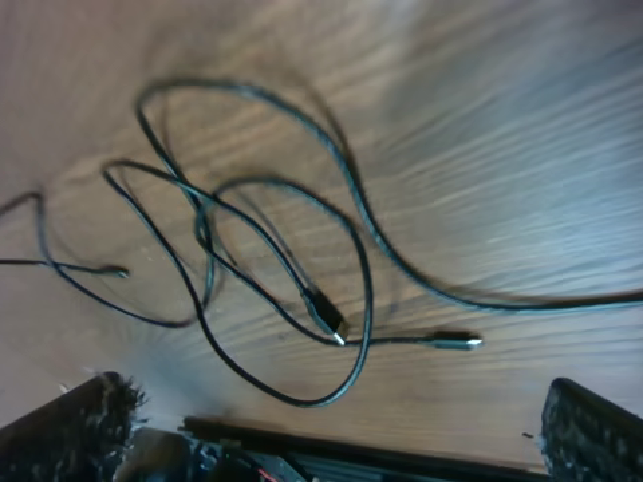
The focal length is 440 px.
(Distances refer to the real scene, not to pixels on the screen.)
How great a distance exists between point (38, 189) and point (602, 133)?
16.91 inches

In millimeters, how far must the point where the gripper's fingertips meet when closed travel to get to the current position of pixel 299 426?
433

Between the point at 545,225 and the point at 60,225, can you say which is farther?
the point at 60,225

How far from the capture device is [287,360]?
39.9 cm

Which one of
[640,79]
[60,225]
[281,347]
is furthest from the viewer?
[60,225]

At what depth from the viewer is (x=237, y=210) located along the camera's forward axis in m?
0.287

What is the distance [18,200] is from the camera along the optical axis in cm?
43.0

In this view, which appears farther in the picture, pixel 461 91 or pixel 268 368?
pixel 268 368

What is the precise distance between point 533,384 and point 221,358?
1.002ft

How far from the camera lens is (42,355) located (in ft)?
2.767

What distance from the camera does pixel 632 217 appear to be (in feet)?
0.565

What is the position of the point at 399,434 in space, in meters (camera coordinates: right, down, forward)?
(0.073, 0.178, 0.396)

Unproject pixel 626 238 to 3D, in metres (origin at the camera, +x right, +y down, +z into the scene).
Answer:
(0.131, -0.001, 0.179)

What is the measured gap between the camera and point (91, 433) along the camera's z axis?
78 mm

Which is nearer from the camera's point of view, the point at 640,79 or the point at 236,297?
the point at 640,79

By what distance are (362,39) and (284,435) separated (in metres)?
0.481

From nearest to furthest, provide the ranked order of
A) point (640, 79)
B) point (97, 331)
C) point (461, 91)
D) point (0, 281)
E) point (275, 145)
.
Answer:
point (640, 79), point (461, 91), point (275, 145), point (97, 331), point (0, 281)

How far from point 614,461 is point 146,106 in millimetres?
273

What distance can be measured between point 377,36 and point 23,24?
22.4cm

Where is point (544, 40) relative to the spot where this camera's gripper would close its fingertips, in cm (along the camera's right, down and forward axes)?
(7.4, -10.5, 5.3)

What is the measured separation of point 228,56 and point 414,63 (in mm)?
94

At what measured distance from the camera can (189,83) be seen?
0.773 ft

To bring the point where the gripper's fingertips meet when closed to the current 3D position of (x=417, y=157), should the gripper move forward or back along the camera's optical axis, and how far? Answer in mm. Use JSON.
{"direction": "forward", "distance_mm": 106}

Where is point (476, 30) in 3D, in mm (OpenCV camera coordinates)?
(57, -77, 155)

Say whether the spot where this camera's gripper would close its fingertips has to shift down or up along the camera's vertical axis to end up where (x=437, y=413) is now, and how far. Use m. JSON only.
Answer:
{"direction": "down", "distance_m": 0.103}

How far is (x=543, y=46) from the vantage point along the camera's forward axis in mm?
149

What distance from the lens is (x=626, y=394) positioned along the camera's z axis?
237 millimetres
